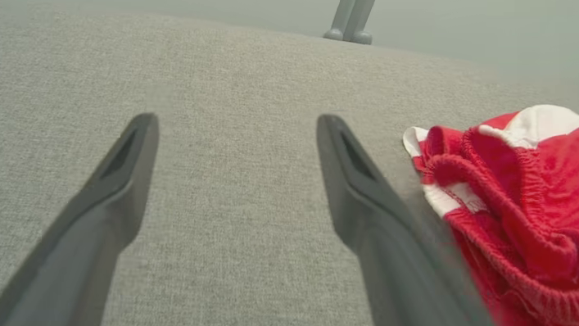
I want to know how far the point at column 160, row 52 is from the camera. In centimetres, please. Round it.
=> approximately 31 cm
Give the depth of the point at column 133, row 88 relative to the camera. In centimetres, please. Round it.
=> approximately 27 cm
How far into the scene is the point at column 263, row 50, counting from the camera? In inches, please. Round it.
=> approximately 14 in
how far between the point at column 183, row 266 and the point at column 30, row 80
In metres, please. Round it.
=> approximately 0.17 m
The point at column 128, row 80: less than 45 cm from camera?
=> yes
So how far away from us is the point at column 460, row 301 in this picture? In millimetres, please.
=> approximately 71 mm
